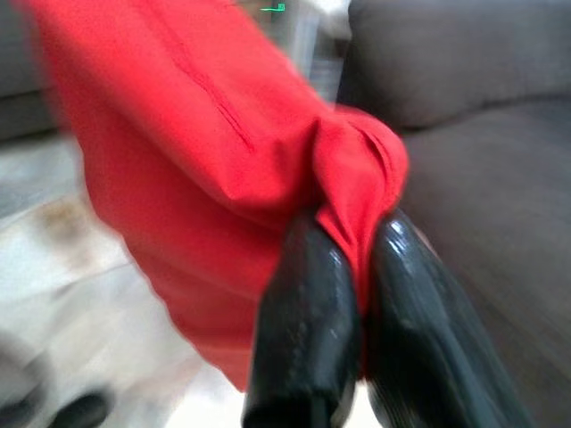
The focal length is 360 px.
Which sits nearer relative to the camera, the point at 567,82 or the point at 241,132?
the point at 241,132

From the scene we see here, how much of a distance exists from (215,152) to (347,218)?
0.144ft

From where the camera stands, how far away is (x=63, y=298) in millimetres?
785

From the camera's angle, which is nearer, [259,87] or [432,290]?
[432,290]

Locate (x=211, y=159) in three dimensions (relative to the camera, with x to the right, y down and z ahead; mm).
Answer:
(-19, -13, 93)

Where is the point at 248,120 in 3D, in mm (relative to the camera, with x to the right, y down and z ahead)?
(-10, -25, 100)

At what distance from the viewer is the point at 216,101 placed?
0.103 meters

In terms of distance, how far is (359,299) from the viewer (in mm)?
63

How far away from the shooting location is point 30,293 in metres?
0.783

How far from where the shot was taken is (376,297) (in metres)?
0.061

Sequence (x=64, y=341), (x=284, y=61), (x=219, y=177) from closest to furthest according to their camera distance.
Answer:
(x=219, y=177) → (x=284, y=61) → (x=64, y=341)

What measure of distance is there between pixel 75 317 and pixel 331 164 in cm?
86.4

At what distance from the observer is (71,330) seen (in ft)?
2.468

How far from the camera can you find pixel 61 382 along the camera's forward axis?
72.5 cm

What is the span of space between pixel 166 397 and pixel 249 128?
746 millimetres

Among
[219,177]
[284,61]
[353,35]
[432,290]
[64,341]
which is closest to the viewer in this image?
[432,290]

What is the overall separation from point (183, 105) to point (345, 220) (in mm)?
60

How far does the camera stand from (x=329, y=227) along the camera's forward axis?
0.065 meters

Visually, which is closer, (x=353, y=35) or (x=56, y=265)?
(x=353, y=35)

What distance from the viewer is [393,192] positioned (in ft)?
0.237

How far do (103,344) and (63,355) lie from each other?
0.074 meters

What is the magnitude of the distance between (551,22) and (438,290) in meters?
1.065

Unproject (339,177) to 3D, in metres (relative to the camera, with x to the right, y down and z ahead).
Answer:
(0.010, -0.006, 0.069)
